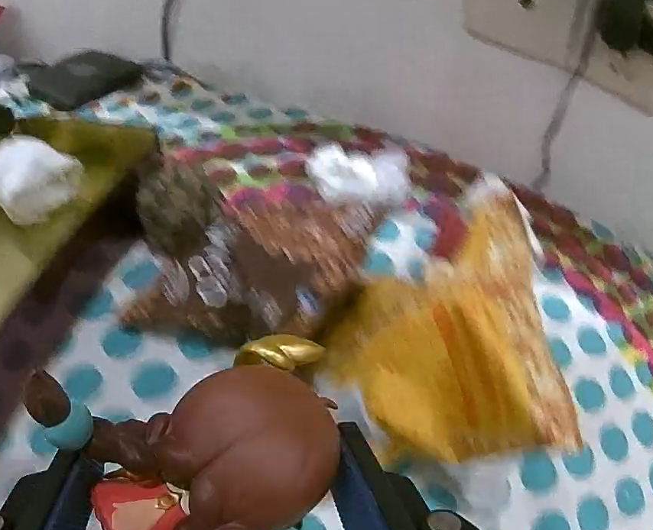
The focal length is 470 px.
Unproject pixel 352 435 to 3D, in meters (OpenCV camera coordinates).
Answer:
(0.007, 0.039, 0.105)

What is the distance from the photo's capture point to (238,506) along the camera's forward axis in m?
0.085

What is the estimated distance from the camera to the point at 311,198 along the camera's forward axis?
1.126ft

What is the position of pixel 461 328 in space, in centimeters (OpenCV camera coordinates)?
(4.8, 2.1, 15.9)

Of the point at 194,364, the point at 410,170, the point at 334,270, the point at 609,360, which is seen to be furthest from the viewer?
the point at 410,170

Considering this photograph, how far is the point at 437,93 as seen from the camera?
1.251 ft

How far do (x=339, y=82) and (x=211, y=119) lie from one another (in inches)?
4.89

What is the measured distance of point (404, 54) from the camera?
1.216ft

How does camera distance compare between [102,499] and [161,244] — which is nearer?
[102,499]

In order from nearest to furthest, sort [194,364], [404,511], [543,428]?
[404,511]
[543,428]
[194,364]

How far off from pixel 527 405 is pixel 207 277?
0.531 feet

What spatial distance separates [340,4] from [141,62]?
25.2 centimetres

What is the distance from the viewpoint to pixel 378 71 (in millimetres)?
391

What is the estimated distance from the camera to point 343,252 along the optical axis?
0.730ft

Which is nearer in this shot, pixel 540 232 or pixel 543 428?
pixel 543 428

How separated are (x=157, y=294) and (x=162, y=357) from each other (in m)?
0.035

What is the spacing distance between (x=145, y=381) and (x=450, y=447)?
0.503ft

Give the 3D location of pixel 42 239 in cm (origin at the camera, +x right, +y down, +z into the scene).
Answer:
(-19.5, -2.2, 28.4)

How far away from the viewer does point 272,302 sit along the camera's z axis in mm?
196

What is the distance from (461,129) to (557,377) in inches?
11.45

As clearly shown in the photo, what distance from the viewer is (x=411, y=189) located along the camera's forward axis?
36.5 cm

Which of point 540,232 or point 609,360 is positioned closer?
point 609,360

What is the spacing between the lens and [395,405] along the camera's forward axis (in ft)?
0.555
